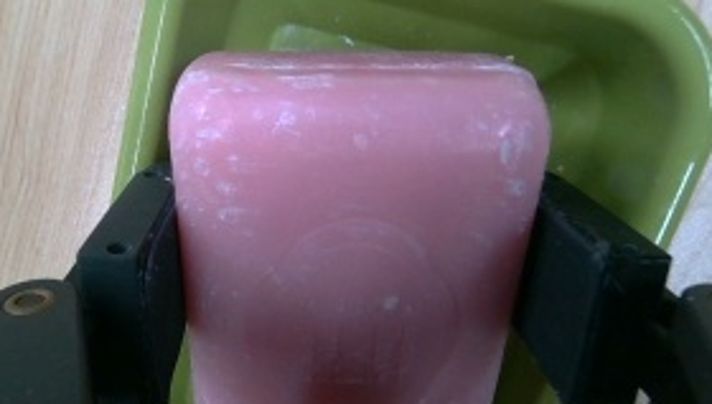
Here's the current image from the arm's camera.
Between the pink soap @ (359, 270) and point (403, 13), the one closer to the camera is the pink soap @ (359, 270).
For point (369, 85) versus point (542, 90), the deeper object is point (542, 90).
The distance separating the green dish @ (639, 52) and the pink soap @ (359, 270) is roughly 5.7 centimetres.
